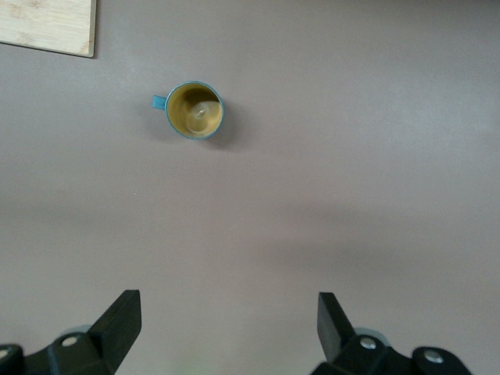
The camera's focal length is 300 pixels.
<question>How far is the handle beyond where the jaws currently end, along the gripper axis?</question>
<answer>30 centimetres</answer>
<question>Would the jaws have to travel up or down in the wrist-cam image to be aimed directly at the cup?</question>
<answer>up</answer>
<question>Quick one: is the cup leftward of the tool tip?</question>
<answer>yes</answer>
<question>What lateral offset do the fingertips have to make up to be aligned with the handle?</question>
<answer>left 12 centimetres</answer>
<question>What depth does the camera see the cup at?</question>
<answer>52 centimetres</answer>
